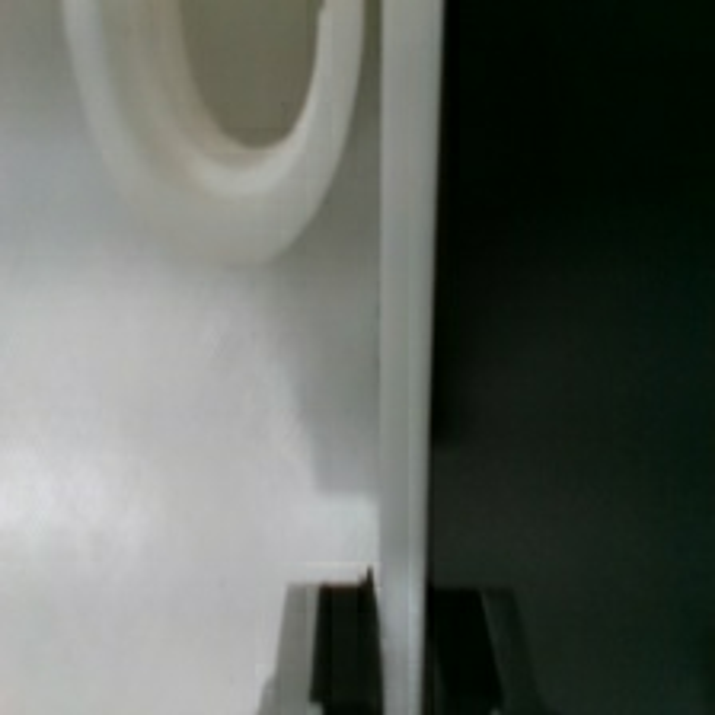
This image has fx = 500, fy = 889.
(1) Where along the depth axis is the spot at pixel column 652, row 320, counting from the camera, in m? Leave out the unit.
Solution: 0.10
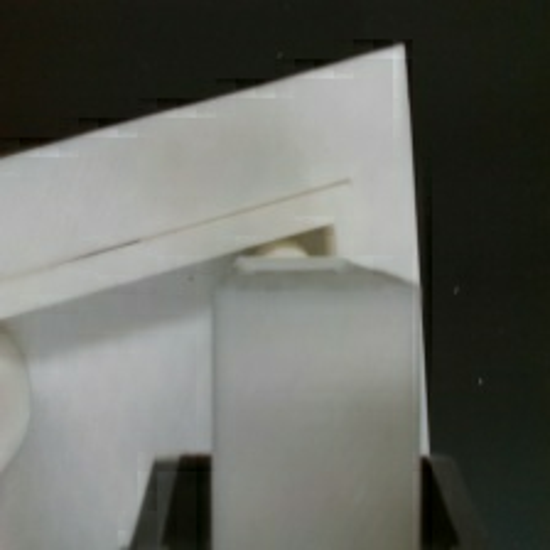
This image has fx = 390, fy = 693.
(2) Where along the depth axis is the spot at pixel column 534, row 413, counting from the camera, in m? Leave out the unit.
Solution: 0.17
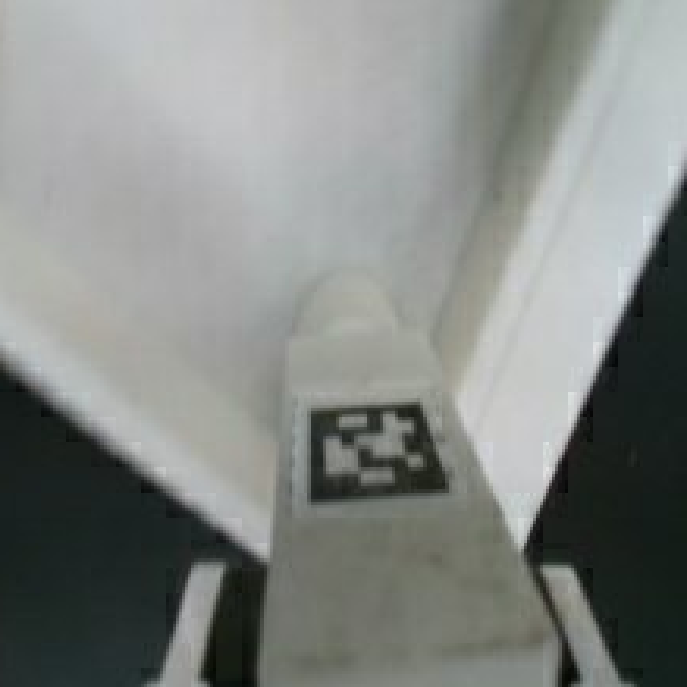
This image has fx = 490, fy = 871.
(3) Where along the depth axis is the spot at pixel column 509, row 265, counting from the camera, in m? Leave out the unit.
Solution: 0.11
